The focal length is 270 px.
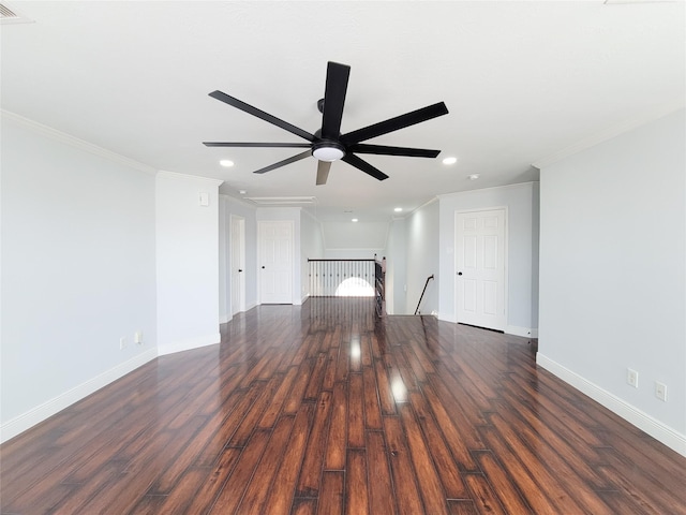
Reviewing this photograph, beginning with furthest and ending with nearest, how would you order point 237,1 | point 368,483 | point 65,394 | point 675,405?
1. point 65,394
2. point 675,405
3. point 368,483
4. point 237,1

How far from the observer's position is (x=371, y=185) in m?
4.26

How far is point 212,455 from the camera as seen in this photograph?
5.99 feet

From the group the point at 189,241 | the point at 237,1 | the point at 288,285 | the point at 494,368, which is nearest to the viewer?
the point at 237,1

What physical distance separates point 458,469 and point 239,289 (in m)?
5.33

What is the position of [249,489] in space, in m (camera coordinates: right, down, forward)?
(-0.55, 1.36, 1.56)

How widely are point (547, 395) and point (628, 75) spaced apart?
103 inches

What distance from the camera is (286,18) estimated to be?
121 centimetres

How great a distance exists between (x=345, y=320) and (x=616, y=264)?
13.0 ft

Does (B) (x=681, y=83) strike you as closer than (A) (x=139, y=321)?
Yes

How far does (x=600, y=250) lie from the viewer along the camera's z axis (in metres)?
2.50

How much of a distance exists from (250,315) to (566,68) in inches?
227

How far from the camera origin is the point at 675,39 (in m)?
1.33

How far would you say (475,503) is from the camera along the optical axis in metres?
1.46

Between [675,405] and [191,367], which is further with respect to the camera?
[191,367]

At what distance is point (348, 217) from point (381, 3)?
7.35 metres

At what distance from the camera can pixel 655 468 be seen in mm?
1728

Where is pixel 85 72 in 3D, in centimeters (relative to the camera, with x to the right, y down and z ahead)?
(-151, -108, 156)

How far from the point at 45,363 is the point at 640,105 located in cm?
512

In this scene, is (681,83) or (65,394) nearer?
(681,83)

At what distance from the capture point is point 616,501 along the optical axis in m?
1.49

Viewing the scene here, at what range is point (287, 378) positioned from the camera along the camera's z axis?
115 inches

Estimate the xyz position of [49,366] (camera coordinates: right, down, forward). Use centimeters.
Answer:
(-252, 93, 229)
